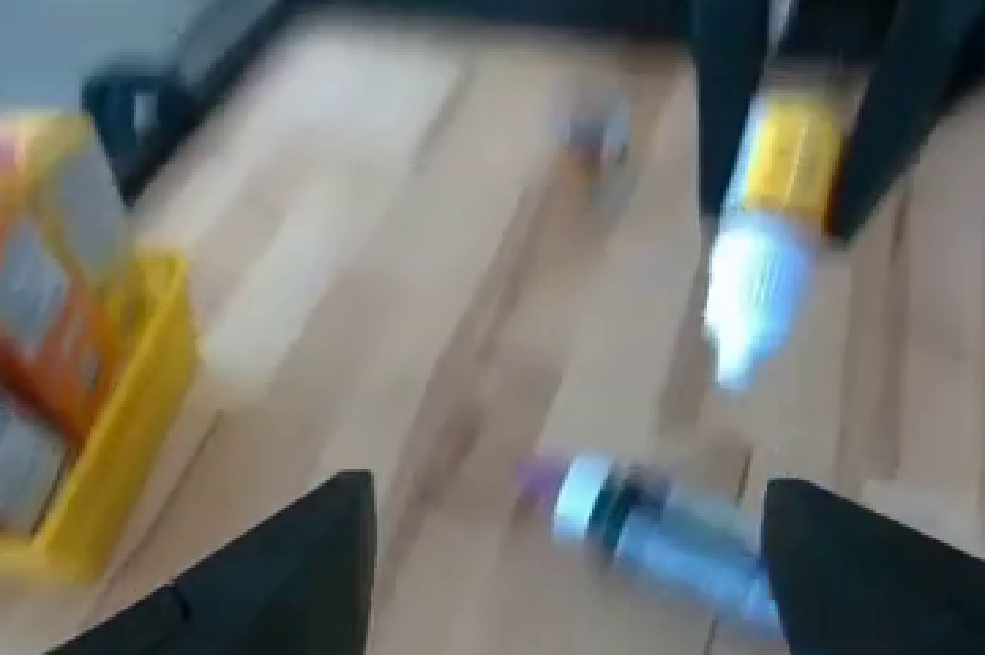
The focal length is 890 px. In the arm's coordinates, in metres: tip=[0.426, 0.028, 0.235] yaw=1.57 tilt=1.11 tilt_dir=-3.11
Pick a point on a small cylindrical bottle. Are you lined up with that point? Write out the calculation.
Small cylindrical bottle: pixel (656, 525)
Going straight down, the gripper lands: below the image
Error right in the image ≈ 0.037 m
Error up in the image ≈ 0.113 m
Image right, in the arm's axes = (cos(yaw), sin(yaw)) = (cos(1.57), sin(1.57)) = (0.001, 1.000)
Image up, in the arm's axes = (-sin(yaw), cos(yaw)) = (-1.000, 0.001)
Move = error right × image right + error up × image up = 0.037 × (0.001, 1.000) + 0.113 × (-1.000, 0.001) = (-0.113, 0.037) m
New position = tip + move = (0.426, 0.028) + (-0.113, 0.037) = (0.313, 0.065) m
Length of the move = √((-0.113)² + 0.037²) = 0.119 m
Lined up (within 0.02 m)? 0.119 ≥ 0.02, so no
